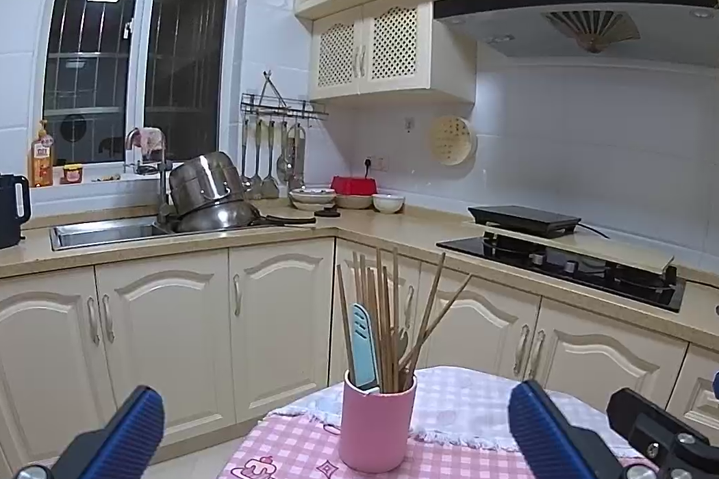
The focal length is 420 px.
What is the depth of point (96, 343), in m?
1.07
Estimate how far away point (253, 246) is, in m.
1.36
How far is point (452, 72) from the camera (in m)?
1.50
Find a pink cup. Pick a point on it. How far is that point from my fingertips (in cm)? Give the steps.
Where the fingertips would meet: pixel (334, 378), depth ≈ 13.1 cm
Pink cup: pixel (374, 420), depth ≈ 42.9 cm
Ahead = object depth - fingertip depth = 42.9 - 13.1 = 29.8 cm
Right of the fingertips ≈ 4.2 cm
Down from the fingertips ≈ 12.7 cm
Total distance = sqrt(ahead^2 + right^2 + down^2) = sqrt(29.8^2 + 4.2^2 + 12.7^2) = 32.7 cm
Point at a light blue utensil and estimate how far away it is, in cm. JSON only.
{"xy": [363, 346], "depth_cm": 48.3}
